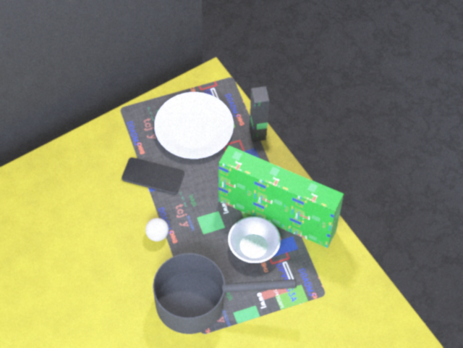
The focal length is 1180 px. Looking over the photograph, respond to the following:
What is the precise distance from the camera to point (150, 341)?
280.5 centimetres

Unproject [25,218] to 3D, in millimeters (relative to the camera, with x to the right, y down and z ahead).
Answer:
(-517, 112, 2969)

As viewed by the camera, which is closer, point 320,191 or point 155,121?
point 320,191

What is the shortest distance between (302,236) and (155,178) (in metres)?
0.403

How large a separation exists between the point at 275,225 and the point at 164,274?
1.045 feet

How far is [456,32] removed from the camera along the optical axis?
4.123 meters

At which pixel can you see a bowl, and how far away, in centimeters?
(254, 239), 294.2 centimeters

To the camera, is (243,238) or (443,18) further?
(443,18)

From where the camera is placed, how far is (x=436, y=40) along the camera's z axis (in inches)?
161.58

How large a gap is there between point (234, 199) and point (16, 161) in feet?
1.906

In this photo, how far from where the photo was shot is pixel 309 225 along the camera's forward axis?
2883 mm

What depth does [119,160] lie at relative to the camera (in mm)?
3060

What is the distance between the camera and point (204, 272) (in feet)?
9.446

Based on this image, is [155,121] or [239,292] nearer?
[239,292]

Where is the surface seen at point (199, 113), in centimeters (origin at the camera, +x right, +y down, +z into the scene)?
(-8.5, -16.0, 313.3)

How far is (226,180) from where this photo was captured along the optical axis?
2897 millimetres

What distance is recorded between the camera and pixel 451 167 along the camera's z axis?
3.842m

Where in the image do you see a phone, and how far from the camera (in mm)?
(153,175), 3027 mm

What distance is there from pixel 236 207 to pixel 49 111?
1.901 feet
